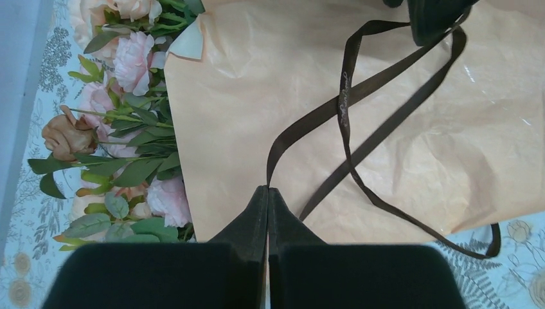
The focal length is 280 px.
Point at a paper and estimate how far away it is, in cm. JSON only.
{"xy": [455, 167], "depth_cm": 20.0}
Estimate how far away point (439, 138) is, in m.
0.20
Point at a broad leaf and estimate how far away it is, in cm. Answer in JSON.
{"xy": [93, 223], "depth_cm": 25.6}
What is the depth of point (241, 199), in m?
0.24
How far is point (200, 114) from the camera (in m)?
0.22
